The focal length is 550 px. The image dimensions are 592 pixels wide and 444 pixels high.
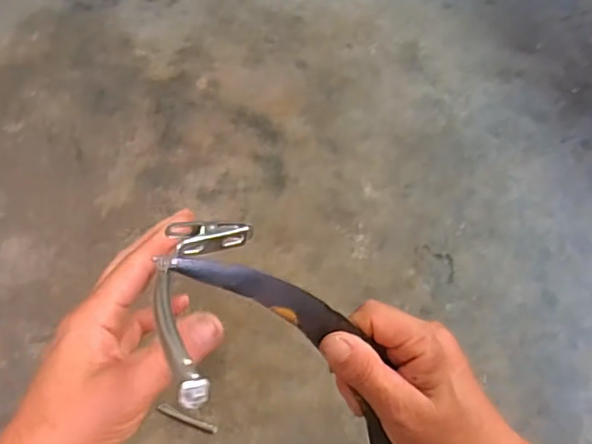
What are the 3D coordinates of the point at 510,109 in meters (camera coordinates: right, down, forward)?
(0.396, -0.208, 1.003)

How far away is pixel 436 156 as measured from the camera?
92.5cm

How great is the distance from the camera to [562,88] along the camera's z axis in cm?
103.1

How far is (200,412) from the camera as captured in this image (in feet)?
2.231

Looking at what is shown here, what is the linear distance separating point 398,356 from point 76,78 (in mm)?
883

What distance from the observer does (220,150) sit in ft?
3.004

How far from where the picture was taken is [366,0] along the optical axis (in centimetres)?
115.3

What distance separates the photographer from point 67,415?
0.815 feet

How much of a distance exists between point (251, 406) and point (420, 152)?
1.648 feet

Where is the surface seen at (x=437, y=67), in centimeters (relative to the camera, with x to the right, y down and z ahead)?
(27.5, -30.0, 105.3)

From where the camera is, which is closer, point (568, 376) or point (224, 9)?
point (568, 376)

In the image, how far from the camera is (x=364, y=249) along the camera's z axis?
820mm

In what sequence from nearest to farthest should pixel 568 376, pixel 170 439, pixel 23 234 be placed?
pixel 170 439 → pixel 568 376 → pixel 23 234

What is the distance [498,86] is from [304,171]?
0.427m

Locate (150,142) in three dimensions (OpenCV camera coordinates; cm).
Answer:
(-24.2, -13.2, 91.6)

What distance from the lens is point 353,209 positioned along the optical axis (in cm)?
86.0

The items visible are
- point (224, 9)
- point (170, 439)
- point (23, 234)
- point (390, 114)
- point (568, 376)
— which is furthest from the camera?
point (224, 9)

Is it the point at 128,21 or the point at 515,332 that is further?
the point at 128,21

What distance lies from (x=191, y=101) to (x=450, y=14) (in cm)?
58.2

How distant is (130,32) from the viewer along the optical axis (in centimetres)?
104.9

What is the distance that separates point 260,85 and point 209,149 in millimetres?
169

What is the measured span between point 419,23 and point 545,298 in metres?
0.628

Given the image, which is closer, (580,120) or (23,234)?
(23,234)
